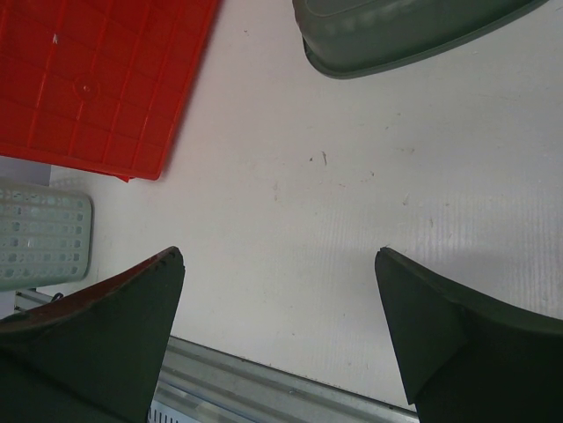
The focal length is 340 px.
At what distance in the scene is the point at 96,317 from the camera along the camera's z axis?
79mm

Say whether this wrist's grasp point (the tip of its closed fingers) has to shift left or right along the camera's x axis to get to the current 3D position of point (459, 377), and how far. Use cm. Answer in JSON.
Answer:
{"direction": "right", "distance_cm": 4.3}

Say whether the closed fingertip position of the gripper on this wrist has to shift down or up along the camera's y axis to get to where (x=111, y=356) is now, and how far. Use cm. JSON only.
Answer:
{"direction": "down", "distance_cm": 1.9}

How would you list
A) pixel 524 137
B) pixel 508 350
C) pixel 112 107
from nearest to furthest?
pixel 508 350 → pixel 524 137 → pixel 112 107

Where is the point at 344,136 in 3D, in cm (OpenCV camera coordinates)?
(6.4, -8.1, 35.8)

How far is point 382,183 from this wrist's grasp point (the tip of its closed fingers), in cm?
21.3

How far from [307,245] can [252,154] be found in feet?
0.441

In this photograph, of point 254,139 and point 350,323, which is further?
point 254,139

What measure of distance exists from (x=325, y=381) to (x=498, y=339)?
31.4cm

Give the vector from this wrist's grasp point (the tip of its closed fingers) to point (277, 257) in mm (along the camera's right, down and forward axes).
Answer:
(-5, 32, 239)

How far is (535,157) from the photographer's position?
0.270 meters

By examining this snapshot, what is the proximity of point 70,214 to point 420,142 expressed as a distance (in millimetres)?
534

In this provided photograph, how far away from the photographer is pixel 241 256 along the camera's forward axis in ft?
1.360

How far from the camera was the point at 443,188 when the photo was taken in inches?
11.96

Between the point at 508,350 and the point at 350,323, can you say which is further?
the point at 350,323

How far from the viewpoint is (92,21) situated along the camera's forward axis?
0.351m

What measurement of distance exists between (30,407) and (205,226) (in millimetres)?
391

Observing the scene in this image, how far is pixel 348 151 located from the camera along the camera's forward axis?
0.354m

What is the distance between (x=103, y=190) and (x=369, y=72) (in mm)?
473

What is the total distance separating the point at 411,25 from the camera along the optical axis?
29.3 centimetres

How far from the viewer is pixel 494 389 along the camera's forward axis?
0.068m

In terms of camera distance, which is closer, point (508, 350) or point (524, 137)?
point (508, 350)

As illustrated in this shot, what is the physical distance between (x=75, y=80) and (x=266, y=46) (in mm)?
221

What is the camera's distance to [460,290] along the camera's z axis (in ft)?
0.307

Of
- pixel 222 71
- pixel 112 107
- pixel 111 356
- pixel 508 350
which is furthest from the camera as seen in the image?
pixel 222 71

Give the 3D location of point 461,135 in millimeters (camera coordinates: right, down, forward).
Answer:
(158, -69, 300)

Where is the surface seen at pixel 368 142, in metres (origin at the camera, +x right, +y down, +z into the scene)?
(0.086, -0.072, 0.344)
